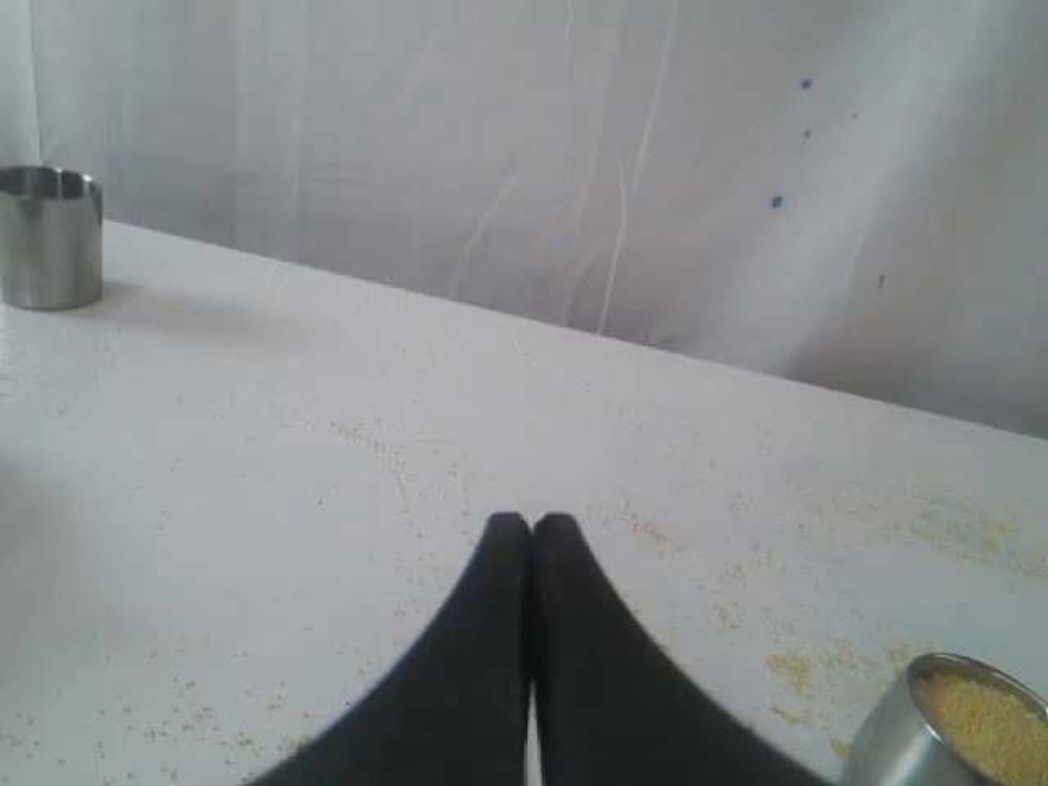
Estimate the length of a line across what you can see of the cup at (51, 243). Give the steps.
Real size ≈ 10.6 cm
Opposite edges: (51, 167), (51, 310)
Apparent size = 310 − 167 = 143 px
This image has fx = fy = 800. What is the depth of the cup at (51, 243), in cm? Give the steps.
Distance from the camera = focal length × real size ÷ apparent size = 800 × 10.6 ÷ 143 = 59.3 cm
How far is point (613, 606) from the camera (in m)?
0.089
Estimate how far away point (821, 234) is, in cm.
72.8
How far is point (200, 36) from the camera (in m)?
0.710
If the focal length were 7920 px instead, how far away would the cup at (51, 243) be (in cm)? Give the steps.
Distance from the camera = focal length × real size ÷ apparent size = 7920 × 10.6 ÷ 143 = 587.1 cm
